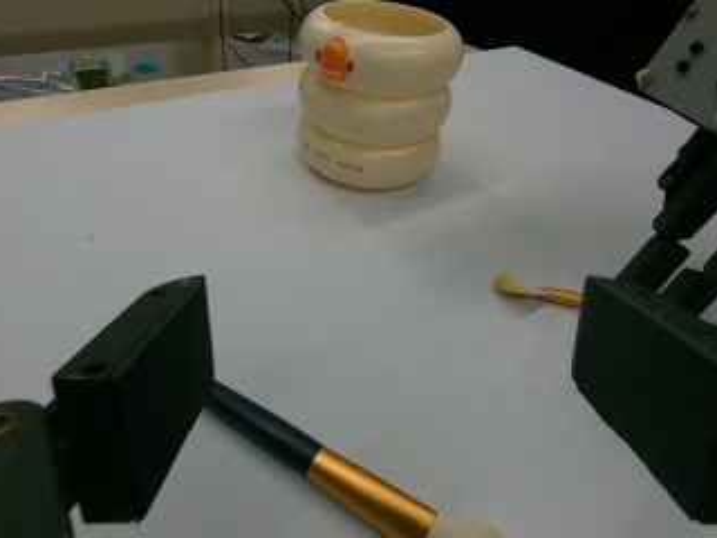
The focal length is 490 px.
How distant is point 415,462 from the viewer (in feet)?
0.616

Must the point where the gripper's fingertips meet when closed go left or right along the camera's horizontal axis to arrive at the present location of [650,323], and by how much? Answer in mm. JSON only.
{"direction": "right", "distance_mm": 39}

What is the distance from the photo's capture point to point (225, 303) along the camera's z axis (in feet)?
0.788

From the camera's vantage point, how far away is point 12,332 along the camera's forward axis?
0.693 ft

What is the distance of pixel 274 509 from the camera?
0.168 m

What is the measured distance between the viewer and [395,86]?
0.909 feet

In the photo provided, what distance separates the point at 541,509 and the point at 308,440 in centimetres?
9.0

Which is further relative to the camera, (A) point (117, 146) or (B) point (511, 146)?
(B) point (511, 146)

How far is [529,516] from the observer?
0.177m

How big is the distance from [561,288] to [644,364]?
0.682 feet

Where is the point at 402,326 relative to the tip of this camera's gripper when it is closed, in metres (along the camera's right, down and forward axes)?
(0.012, 0.022, 0.130)

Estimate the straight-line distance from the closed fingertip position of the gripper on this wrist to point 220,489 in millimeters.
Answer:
110

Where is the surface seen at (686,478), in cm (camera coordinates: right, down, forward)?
(5.0, 3.2, 7.3)

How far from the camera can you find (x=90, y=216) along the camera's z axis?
28.0cm

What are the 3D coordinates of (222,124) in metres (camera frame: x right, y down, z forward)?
(-0.109, -0.116, 0.387)

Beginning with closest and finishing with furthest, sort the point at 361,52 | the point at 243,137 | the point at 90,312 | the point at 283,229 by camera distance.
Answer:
the point at 90,312, the point at 361,52, the point at 283,229, the point at 243,137

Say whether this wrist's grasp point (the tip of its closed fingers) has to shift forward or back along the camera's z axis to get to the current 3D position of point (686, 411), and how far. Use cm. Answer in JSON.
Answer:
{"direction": "back", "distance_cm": 4.0}

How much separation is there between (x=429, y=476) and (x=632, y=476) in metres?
0.084

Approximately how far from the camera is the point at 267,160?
349 millimetres

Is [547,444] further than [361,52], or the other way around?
[361,52]

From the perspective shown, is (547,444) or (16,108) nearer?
(547,444)

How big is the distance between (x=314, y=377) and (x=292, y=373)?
1.0 centimetres

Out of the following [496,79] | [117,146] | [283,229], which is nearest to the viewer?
[283,229]

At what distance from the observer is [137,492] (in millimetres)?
67

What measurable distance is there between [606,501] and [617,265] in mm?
161

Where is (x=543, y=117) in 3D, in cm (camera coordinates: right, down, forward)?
(17.6, -14.5, 46.4)

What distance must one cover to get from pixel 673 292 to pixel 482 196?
0.467 feet
